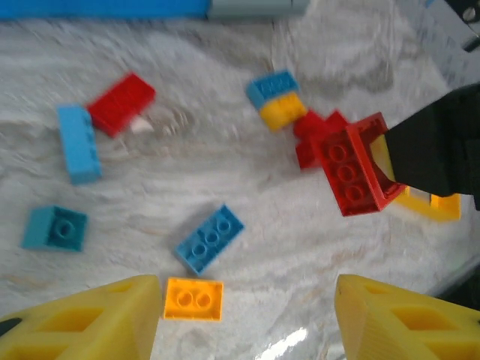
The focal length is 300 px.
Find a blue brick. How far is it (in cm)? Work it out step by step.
Pixel: (205, 244)
Edges: (185, 264), (234, 214)
Span in pixels = √((234 - 185)² + (264 - 214)²) = 70 px
Real span ≈ 6.5 cm
Depth = focal length × real span / span in pixels = 300 × 6.5 / 70 = 27.9 cm
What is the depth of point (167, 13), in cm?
33.6
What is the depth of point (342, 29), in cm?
50.2
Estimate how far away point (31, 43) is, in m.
0.293
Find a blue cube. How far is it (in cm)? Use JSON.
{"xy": [277, 84], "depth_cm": 36.7}
